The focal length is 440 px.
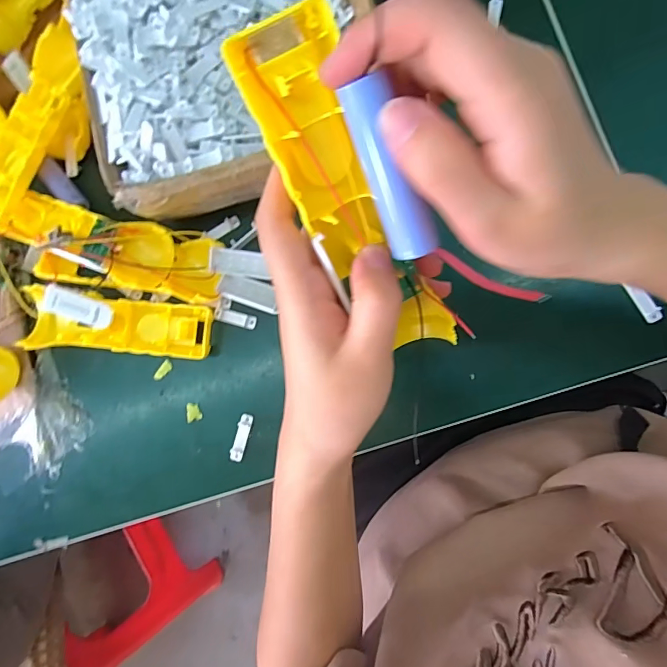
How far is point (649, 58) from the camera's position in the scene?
0.329 meters

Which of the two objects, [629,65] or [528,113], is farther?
[629,65]

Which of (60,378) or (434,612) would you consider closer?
(434,612)

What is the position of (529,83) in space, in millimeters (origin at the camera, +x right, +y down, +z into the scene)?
(55, -70, 123)

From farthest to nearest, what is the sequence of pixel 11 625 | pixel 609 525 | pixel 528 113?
pixel 11 625
pixel 609 525
pixel 528 113

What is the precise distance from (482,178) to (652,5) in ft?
1.125

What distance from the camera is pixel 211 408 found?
0.373 metres

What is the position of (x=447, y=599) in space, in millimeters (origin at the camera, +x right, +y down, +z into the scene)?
(75, 174, 291)

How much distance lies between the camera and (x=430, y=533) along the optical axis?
37.5 cm

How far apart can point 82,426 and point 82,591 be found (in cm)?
108.7

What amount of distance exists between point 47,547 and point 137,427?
0.433 ft

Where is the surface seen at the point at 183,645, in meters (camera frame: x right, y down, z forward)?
(-0.400, 0.830, 1.204)

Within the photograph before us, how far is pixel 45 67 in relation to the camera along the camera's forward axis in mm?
367

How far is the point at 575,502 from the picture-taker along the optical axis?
1.020 ft

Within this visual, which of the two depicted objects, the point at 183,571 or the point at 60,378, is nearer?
the point at 60,378

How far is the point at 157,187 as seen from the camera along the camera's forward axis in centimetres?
30.7

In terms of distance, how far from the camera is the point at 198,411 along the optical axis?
375 mm

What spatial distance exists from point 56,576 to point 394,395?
0.733 m

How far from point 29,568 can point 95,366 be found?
48.0 centimetres

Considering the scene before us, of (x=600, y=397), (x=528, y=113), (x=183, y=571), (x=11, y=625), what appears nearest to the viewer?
(x=528, y=113)

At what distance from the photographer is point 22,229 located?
38.6cm

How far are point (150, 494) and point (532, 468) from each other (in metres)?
0.317

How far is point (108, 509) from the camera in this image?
379 millimetres
